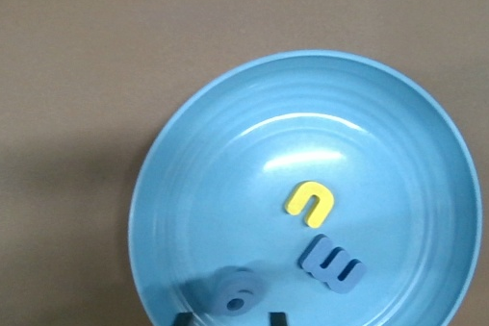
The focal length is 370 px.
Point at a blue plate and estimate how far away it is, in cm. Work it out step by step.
Position in the image: (408, 154)
Edge pixels: (130, 254), (479, 185)
Span in pixels = √((479 - 130)² + (254 - 185)²) = 356 px
Actual span ≈ 19.5 cm
Depth = focal length · actual span / span in pixels = 370 · 19.5 / 356 = 20.3 cm
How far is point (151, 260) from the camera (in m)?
0.201
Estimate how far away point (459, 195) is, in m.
0.217
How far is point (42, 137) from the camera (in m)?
0.203
